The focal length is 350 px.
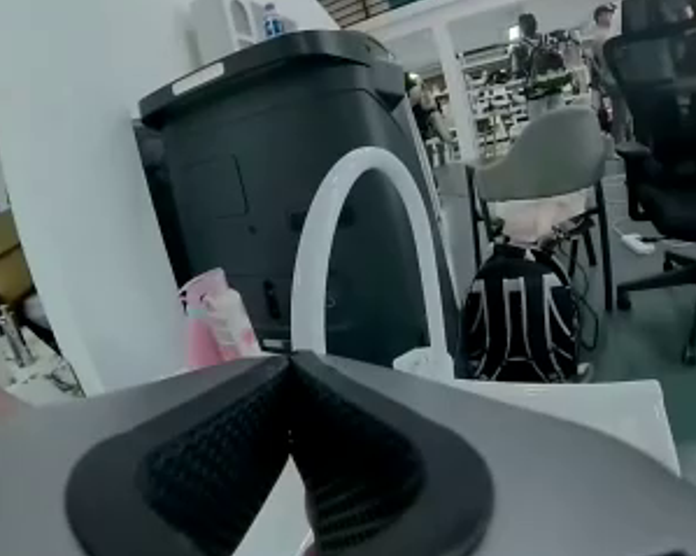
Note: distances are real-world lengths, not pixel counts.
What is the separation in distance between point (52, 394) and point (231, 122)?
2.284ft

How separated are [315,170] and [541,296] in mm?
720

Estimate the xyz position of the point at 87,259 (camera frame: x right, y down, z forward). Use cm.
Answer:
(-47.6, -1.2, 54.8)

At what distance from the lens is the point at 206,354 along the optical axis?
544 millimetres

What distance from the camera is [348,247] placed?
625 millimetres

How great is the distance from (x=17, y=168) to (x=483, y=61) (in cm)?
575.8

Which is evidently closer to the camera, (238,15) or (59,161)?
(59,161)

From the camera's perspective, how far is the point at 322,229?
166mm

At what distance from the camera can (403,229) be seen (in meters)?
0.646

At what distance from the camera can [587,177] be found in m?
0.992

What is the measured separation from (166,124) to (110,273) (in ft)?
1.099

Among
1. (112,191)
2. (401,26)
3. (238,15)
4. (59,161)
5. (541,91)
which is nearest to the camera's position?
(59,161)

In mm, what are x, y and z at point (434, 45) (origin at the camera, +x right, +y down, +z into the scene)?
(1480, -3533, 4688)

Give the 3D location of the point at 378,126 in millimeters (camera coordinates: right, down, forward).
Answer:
(59, -260, 576)

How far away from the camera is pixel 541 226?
44.28 inches

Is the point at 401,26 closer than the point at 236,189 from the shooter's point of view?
No

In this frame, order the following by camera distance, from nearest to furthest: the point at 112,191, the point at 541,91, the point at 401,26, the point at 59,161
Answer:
the point at 59,161 < the point at 112,191 < the point at 541,91 < the point at 401,26

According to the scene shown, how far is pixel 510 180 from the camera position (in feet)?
3.412

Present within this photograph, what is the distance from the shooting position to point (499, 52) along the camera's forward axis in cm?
442.2

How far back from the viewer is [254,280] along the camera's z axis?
708 millimetres

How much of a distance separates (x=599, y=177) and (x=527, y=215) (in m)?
0.266

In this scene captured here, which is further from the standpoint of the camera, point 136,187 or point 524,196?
point 524,196

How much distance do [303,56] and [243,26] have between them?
5.479 feet
